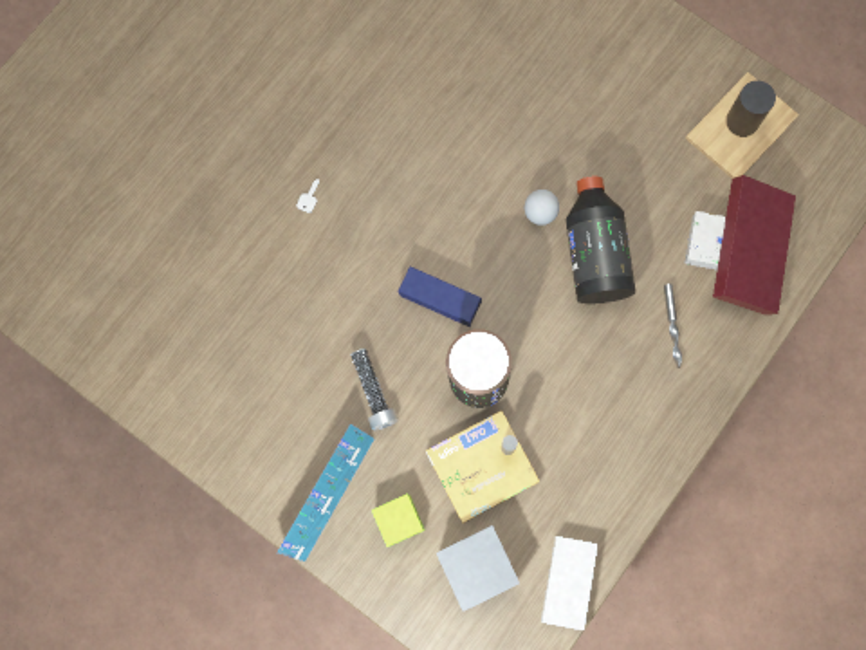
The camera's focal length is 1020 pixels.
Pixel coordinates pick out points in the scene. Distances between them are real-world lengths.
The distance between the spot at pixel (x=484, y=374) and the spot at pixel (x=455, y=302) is 137 mm.
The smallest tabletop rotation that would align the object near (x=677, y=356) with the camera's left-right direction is 85°.
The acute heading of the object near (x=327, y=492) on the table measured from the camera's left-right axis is 61°.
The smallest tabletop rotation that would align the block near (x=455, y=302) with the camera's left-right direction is 25°.
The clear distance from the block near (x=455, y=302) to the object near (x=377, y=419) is 72 mm.
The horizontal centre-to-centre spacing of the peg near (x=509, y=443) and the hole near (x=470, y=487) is 58 mm.
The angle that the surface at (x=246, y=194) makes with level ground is 0°.
